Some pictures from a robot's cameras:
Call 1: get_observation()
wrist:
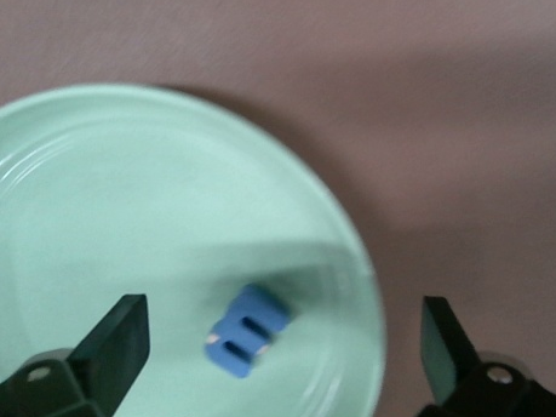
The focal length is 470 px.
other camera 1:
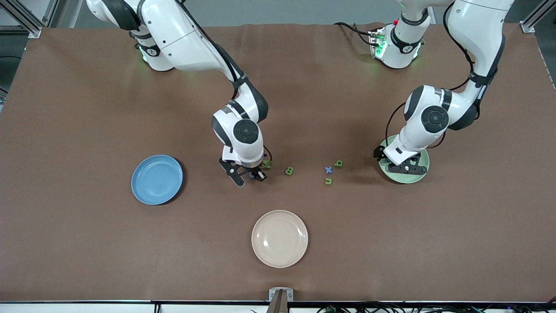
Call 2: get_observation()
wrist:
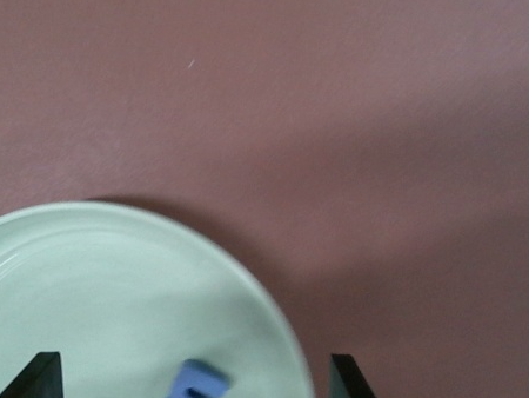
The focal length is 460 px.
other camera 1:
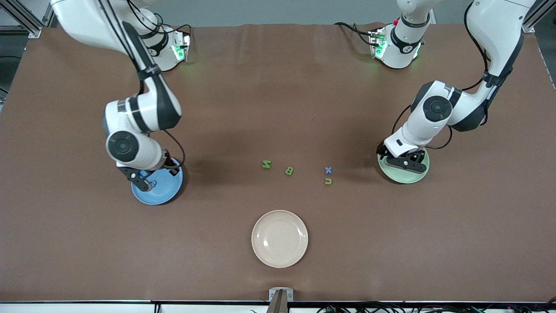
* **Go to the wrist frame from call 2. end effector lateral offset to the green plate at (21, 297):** left: 8.9 cm
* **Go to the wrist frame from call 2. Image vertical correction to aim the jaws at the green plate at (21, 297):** up
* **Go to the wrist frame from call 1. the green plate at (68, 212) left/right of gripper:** left
